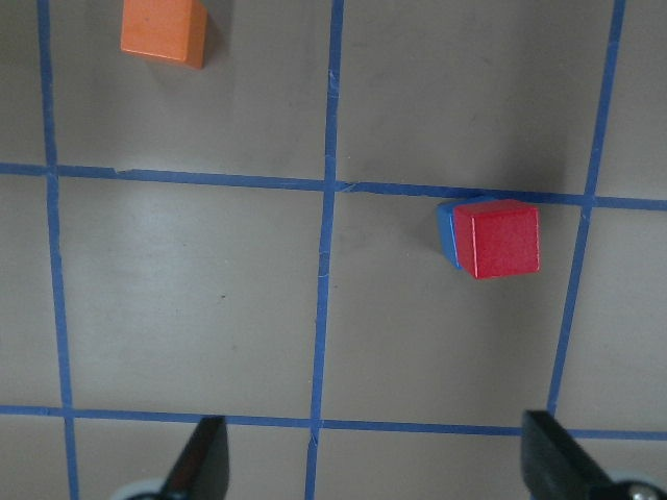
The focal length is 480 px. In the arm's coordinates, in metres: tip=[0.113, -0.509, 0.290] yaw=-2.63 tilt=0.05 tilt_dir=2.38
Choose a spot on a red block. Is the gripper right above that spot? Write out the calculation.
Red block: at (496, 231)
Going straight down, the gripper lands at: (344, 262)
Offset right in the image ≈ 0.108 m
Offset up in the image ≈ 0.037 m
Image right, in the arm's axes = (cos(yaw), sin(yaw)) = (cos(-2.63), sin(-2.63)) = (-0.872, -0.490)
Image up, in the arm's axes = (-sin(yaw), cos(yaw)) = (0.490, -0.872)
Move = offset right × image right + offset up × image up = 0.108 × (-0.872, -0.490) + 0.037 × (0.490, -0.872) = (-0.076, -0.085) m
Target = tip + move = (0.113, -0.509) + (-0.076, -0.085) = (0.037, -0.594) m
Distance to move = √((-0.076)² + (-0.085)²) = 0.114 m
Lined up (within 0.02 m)? 0.114 ≥ 0.02, so no
